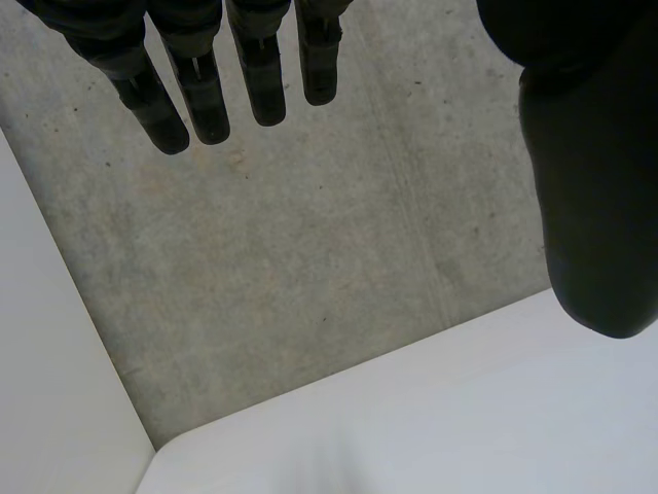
closer one (the spot at x=529, y=179, the spot at x=578, y=330) = spot at x=578, y=330
the spot at x=529, y=179 distance from the spot at x=578, y=330 (cm) = 27.6
